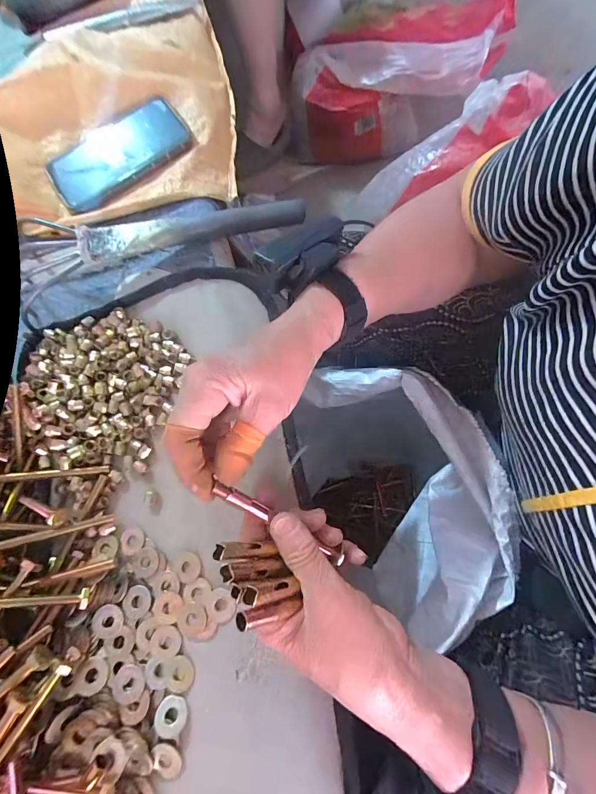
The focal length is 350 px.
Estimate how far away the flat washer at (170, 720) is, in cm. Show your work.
Edges: (170, 695), (170, 740)
Actual span across the line of sight ~ 3.1 cm
Span in the image = 740 - 695 = 45 px
Depth = focal length * actual span / span in the image = 350 * 3.1 / 45 = 24.1 cm
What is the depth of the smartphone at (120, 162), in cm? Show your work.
Edges: (58, 194), (179, 115)
Actual span across the line of sight ~ 16.4 cm
Span in the image = sqrt((179 - 58)**2 + (194 - 115)**2) = 145 px
Depth = focal length * actual span / span in the image = 350 * 16.4 / 145 = 39.6 cm
